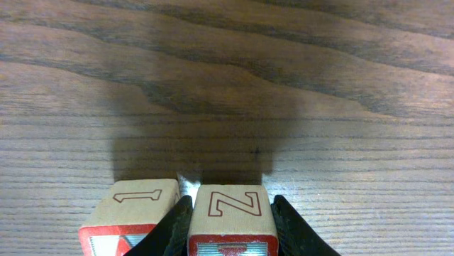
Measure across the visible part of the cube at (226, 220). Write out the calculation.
Physical size ≈ 2.8 cm
Edge pixels: (191, 220), (273, 220)
Apparent size = 273 - 191 = 82 px
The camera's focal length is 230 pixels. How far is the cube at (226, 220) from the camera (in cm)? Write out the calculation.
Depth = focal length · physical size / apparent size = 230 · 2.8 / 82 = 7.9 cm
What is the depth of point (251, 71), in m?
0.093
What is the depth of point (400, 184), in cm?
11.3
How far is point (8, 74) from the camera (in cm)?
8.9
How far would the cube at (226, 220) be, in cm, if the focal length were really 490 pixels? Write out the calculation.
Depth = focal length · physical size / apparent size = 490 · 2.8 / 82 = 16.7 cm
